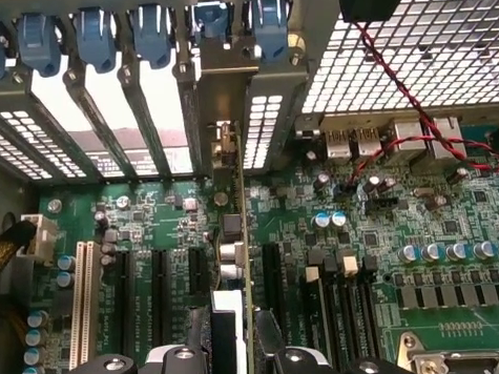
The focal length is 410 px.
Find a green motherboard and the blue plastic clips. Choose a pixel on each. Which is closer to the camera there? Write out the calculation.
Green motherboard: pixel (451, 223), depth ≈ 23.2 cm
Blue plastic clips: pixel (94, 35), depth ≈ 14.0 cm
Comparison: 14.0 < 23.2
Closer to the camera: blue plastic clips
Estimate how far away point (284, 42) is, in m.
0.141
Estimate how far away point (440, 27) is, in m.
0.159
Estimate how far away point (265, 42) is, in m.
0.141
